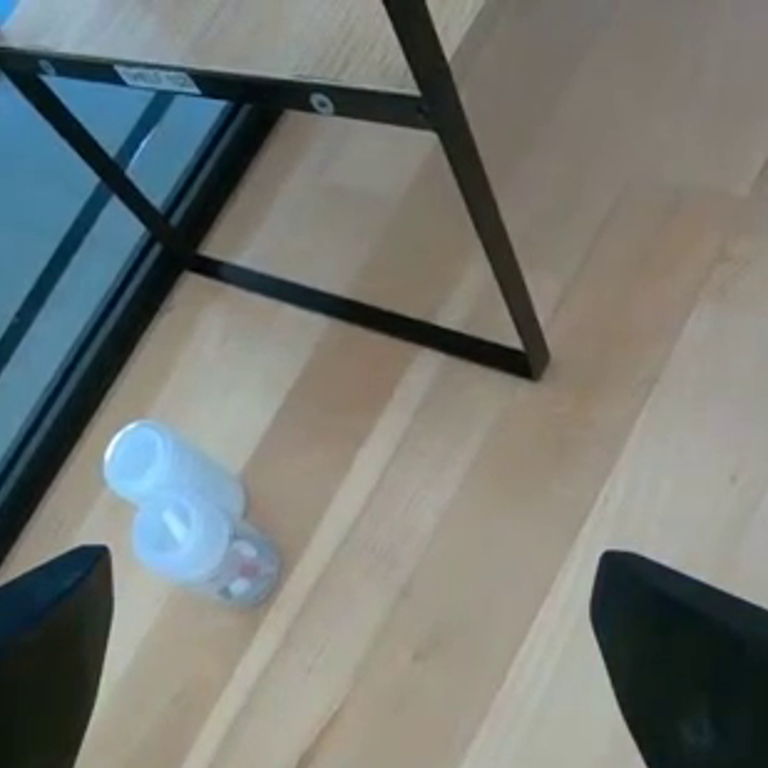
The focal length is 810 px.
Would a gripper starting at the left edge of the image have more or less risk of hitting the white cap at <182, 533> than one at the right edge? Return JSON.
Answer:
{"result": "more"}
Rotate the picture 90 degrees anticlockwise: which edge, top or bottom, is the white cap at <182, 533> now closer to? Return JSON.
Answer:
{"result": "bottom"}
